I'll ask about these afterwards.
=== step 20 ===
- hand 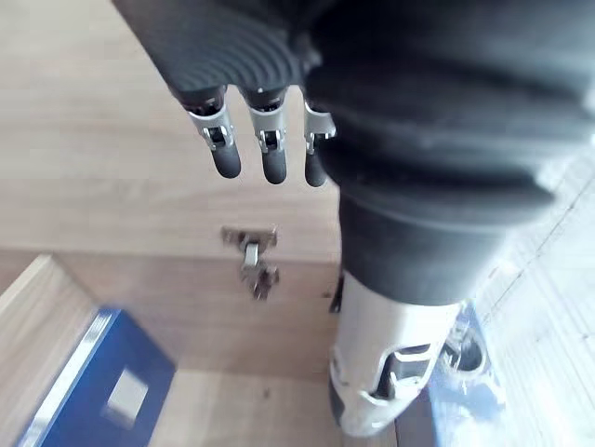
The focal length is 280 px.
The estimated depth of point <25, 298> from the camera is 31 centimeters.
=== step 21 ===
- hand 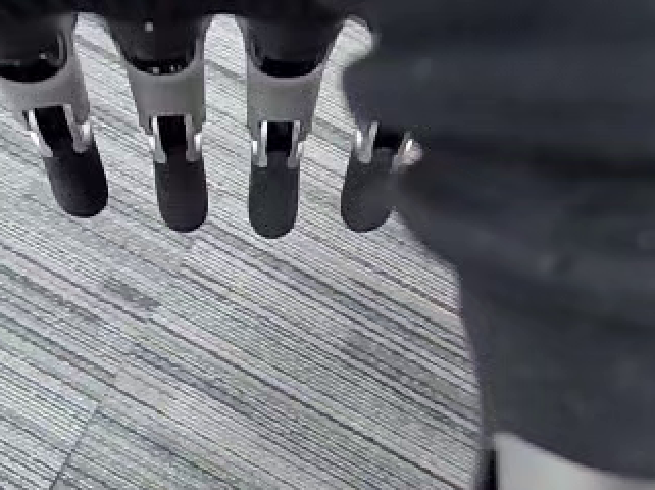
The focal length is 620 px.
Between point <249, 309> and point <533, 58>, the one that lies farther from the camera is point <249, 309>.
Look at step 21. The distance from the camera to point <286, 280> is 52 centimeters.
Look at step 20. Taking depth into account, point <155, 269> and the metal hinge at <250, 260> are 13 centimeters apart.
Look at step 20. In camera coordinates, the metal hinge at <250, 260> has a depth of 28 centimeters.
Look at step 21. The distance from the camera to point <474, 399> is 52 centimeters.
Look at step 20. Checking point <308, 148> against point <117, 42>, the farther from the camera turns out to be point <117, 42>.
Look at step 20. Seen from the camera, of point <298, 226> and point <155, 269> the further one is point <155, 269>.
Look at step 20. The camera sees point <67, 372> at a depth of 34 centimeters.
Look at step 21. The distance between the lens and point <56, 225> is 50 centimeters.
